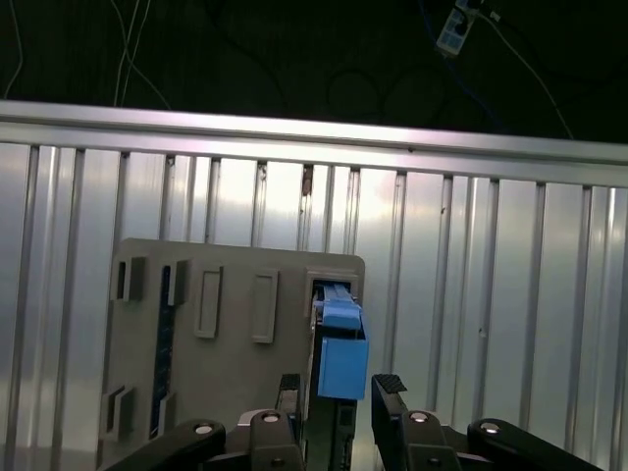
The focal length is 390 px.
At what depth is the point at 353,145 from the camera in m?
0.334

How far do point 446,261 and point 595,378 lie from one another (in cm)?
16.0

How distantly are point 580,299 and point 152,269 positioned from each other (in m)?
0.362

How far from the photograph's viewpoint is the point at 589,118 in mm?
1150

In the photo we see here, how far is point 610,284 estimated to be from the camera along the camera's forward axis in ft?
1.076

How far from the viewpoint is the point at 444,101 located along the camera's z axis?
115.5 centimetres

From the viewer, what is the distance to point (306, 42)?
1167 mm

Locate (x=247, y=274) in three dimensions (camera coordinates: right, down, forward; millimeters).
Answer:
(-53, 27, 322)

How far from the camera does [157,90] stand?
1.187m

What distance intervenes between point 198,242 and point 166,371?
0.354 ft

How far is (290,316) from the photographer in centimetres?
32.0

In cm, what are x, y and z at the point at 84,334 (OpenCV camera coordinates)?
(-19.6, 8.0, 33.2)

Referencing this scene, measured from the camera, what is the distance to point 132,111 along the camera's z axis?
334 mm

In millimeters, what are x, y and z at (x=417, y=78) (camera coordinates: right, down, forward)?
(314, -485, 1157)

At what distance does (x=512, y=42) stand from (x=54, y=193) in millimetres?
1287

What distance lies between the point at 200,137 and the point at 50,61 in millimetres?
1225

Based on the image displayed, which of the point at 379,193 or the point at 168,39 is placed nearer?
the point at 379,193

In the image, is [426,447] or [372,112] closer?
[426,447]

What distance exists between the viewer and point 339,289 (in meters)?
0.259

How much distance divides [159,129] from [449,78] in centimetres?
105.9

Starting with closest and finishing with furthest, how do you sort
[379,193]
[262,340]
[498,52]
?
[262,340] < [379,193] < [498,52]

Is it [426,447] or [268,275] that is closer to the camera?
[426,447]

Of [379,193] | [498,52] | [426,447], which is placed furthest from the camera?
[498,52]
